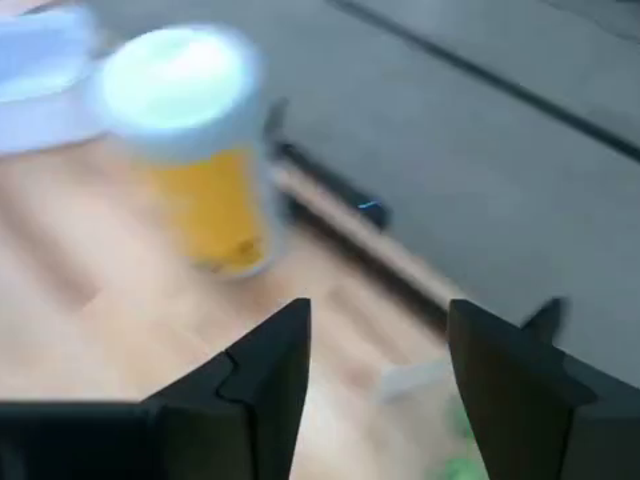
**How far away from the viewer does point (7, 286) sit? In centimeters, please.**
45.5 centimeters

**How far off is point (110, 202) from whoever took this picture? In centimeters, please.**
50.3 centimeters

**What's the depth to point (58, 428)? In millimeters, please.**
37 millimeters

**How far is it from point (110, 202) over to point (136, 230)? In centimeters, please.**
5.5 centimeters

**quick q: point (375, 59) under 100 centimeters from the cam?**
Nope

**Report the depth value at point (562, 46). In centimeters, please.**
192.3 centimeters

